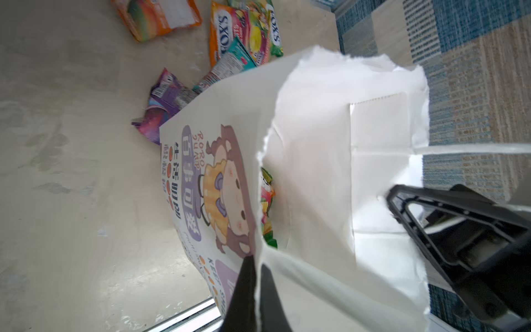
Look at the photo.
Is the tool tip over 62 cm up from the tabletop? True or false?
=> False
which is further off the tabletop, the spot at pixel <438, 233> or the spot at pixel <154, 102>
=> The spot at pixel <438, 233>
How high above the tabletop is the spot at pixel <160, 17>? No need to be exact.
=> 3 cm
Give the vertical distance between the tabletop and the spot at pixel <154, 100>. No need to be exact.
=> 3 cm
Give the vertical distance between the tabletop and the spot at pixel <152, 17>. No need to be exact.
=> 3 cm
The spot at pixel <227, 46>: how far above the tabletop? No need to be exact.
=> 3 cm
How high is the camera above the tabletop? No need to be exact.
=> 41 cm
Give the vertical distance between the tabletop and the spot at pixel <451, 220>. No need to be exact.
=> 35 cm
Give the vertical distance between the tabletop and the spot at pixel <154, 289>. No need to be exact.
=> 0 cm
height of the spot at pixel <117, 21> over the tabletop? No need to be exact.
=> 0 cm
